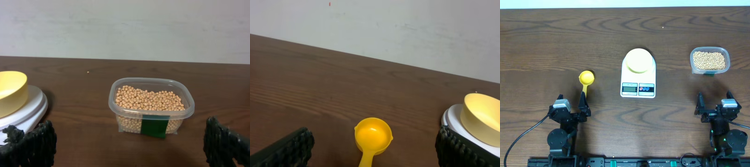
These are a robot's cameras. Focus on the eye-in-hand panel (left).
> Is the separation between the white scale @ (30, 109) and the tool tip below 23 cm? Return a boolean.
false
